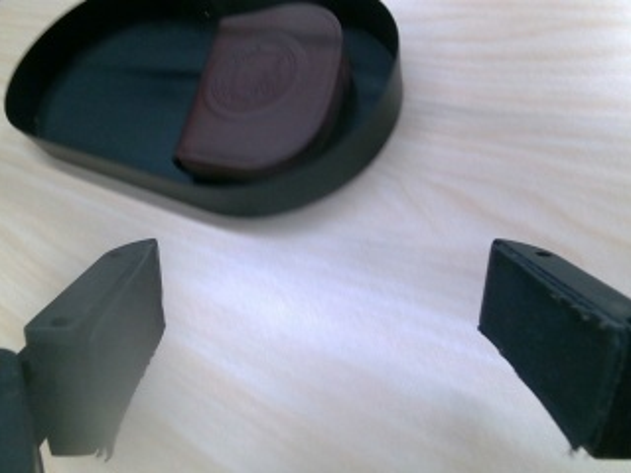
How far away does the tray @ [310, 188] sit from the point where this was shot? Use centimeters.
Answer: ~20.8 cm.
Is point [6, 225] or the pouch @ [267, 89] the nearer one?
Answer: The pouch @ [267, 89].
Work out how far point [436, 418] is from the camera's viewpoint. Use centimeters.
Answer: ~16.0 cm.
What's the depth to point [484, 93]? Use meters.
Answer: ~0.224 m.
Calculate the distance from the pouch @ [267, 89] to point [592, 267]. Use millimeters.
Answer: ~165 mm.
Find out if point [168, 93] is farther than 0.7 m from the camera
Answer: No.
